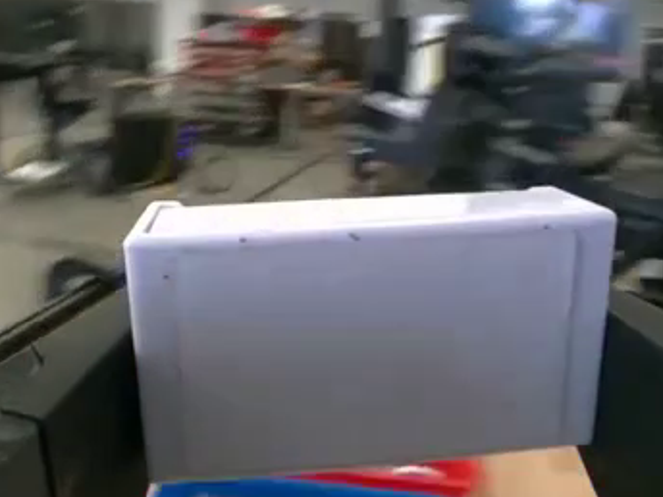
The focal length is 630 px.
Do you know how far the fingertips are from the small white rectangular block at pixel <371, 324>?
Roughly 3.0cm.
